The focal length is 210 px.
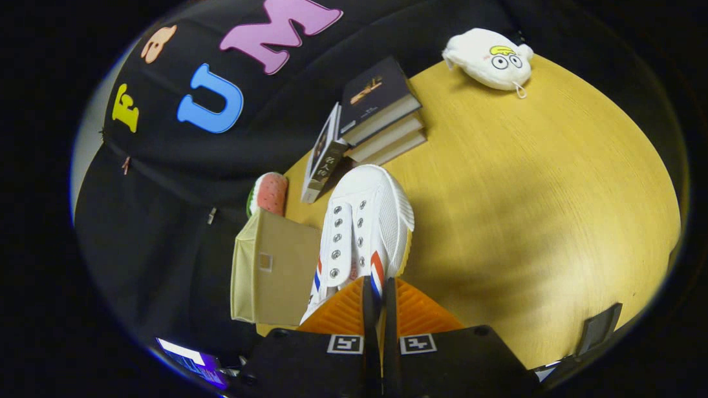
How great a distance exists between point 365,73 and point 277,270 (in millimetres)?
591

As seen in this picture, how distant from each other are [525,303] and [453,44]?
520 mm

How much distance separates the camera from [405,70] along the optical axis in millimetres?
617

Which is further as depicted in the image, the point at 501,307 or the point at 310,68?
the point at 310,68

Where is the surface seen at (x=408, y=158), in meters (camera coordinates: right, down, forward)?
(0.109, -0.093, 0.408)

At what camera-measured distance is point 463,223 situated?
0.270 meters

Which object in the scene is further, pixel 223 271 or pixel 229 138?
pixel 223 271

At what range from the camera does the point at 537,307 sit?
0.457ft

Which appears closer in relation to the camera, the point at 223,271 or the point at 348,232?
the point at 348,232

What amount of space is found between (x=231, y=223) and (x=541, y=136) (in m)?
1.468

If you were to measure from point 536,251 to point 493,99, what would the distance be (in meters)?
0.317

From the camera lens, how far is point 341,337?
70mm

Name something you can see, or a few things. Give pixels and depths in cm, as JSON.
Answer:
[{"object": "tan storage box", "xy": [272, 274], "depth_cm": 34.8}, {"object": "bench", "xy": [532, 213], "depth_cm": 19.4}]

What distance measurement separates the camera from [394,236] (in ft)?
0.479

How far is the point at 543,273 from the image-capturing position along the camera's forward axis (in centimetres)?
15.4

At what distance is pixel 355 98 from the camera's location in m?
0.434

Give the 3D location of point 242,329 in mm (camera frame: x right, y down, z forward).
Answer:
(-681, 846, 861)

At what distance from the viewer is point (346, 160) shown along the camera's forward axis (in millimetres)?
571
